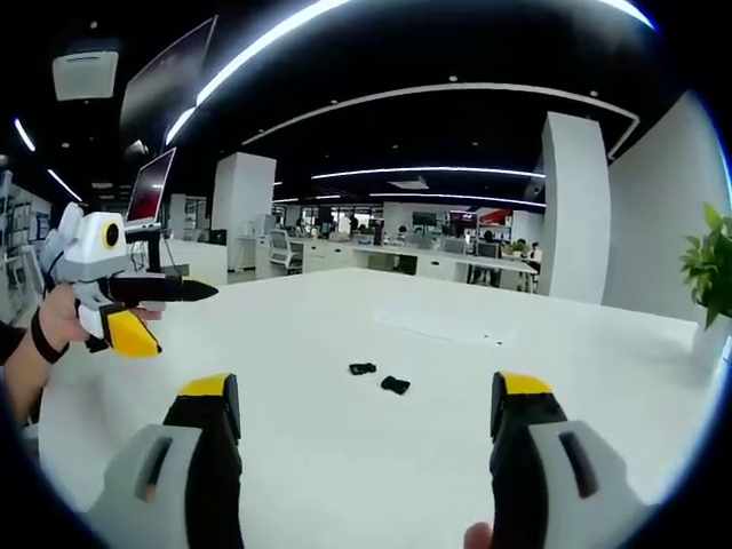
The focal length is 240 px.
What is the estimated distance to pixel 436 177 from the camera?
14.965ft

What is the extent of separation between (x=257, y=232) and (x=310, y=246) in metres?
1.577

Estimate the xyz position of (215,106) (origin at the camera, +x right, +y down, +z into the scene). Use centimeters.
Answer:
(-227.6, -254.3, 248.6)

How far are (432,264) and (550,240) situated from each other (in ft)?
4.430

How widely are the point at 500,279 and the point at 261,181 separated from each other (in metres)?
4.998

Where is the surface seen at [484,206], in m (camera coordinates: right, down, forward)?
(2.473, -1.392, 4.437)

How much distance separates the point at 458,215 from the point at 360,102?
9.388ft

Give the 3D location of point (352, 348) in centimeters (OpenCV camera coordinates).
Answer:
(-1.8, 11.2, 35.0)

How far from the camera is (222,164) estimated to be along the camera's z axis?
14.389 feet

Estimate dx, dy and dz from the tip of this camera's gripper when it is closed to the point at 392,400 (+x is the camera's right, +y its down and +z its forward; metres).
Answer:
(0.018, 0.078, 0.100)

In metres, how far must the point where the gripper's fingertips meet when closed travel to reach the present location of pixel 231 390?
0.082

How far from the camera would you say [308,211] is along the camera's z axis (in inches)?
192.23

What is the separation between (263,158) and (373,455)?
5586 millimetres

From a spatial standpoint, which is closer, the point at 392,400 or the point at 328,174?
the point at 392,400

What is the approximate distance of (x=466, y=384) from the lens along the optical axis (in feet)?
0.833

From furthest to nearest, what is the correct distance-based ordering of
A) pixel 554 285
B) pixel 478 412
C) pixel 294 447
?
1. pixel 554 285
2. pixel 478 412
3. pixel 294 447

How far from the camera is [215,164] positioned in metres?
4.565

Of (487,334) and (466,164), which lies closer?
(487,334)

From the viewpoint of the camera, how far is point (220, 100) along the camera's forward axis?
2.355 metres

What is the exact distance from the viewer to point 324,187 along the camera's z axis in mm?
4703

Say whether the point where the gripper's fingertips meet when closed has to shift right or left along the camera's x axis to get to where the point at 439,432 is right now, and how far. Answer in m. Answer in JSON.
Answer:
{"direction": "right", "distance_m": 0.056}

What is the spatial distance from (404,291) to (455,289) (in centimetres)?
21.9

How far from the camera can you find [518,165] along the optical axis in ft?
11.664

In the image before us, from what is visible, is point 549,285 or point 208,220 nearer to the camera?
point 549,285

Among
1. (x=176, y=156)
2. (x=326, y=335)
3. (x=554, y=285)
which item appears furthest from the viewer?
(x=176, y=156)

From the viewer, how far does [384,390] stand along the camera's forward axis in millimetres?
246

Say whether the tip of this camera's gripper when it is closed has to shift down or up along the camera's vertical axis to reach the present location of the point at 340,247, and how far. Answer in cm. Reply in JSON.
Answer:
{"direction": "up", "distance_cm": 37.7}
